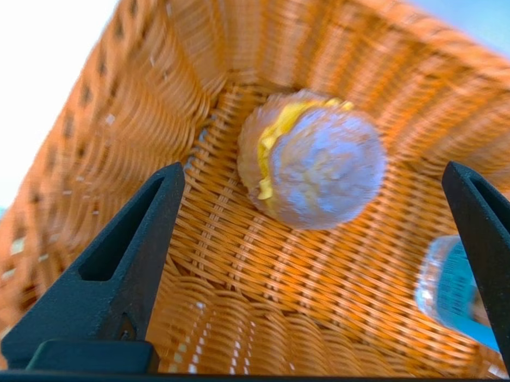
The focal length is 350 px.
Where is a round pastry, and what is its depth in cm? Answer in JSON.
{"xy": [311, 154], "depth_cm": 15.7}
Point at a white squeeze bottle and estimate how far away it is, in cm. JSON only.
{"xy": [446, 294], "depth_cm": 19.5}
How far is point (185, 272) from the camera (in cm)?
19.8
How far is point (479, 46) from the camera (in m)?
0.16
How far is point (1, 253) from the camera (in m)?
0.11
